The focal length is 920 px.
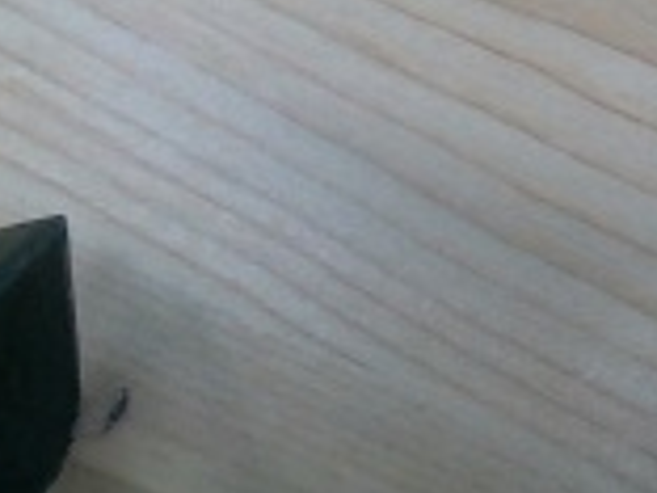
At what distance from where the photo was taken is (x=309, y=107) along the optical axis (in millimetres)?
121

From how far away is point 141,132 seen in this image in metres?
0.121

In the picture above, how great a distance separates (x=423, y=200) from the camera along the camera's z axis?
0.378ft

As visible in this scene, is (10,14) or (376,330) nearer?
(376,330)

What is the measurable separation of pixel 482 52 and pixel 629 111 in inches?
0.84

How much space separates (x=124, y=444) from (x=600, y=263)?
0.197ft

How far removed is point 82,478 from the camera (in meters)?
0.103

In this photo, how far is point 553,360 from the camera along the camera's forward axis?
106mm

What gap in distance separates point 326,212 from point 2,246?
42mm

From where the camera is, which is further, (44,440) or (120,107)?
(120,107)

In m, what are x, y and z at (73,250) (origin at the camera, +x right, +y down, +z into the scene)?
(-0.031, 0.000, 0.114)

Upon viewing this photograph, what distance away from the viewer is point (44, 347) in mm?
85

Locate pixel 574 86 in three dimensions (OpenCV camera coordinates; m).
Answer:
(0.033, -0.022, 0.122)

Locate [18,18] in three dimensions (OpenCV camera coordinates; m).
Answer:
(-0.043, -0.032, 0.129)

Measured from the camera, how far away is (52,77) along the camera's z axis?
0.125 meters

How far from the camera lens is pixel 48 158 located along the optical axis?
0.119 meters

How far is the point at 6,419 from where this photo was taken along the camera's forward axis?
0.078 meters

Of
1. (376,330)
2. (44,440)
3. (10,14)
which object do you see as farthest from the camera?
(10,14)

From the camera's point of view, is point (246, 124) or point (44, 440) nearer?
point (44, 440)

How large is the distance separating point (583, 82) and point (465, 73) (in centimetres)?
1.6

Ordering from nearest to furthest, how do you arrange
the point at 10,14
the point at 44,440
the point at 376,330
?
the point at 44,440, the point at 376,330, the point at 10,14

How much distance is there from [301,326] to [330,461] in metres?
0.016
